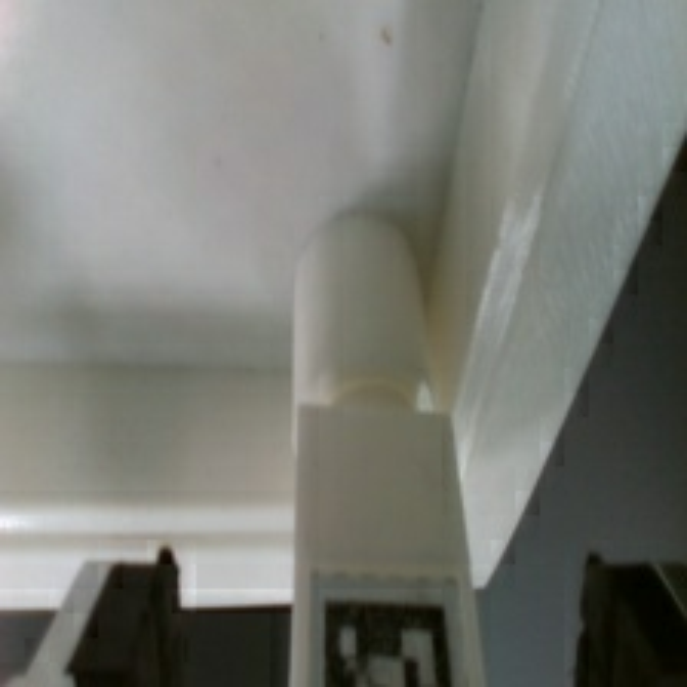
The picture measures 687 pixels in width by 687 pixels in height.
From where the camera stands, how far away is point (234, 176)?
0.11 m

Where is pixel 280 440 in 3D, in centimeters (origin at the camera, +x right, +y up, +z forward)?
(-1.8, -1.6, 13.2)

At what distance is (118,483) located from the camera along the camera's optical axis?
121 mm

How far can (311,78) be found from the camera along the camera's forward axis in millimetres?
100

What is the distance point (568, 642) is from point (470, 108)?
0.685 feet

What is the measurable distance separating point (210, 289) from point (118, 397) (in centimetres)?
3.1

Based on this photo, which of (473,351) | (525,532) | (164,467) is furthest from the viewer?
(525,532)

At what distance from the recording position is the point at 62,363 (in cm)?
13.3

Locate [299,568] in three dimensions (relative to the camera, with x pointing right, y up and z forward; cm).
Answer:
(-0.9, -2.3, 8.4)

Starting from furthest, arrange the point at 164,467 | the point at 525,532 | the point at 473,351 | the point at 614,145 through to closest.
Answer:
1. the point at 525,532
2. the point at 164,467
3. the point at 473,351
4. the point at 614,145

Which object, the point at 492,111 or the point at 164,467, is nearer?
the point at 492,111

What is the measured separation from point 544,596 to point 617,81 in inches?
7.22

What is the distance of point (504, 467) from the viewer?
119 mm

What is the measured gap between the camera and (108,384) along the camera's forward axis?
13.2 centimetres

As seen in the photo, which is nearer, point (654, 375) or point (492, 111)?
point (492, 111)

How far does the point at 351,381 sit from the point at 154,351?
0.204 feet

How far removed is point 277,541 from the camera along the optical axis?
13.0cm

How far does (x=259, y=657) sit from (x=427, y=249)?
0.554 ft

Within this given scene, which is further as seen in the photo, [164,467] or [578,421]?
[578,421]

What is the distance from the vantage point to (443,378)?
11.4 centimetres

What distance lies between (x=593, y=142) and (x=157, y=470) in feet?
0.35

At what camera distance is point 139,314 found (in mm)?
127

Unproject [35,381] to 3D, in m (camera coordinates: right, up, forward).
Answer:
(-0.084, -0.007, 0.130)
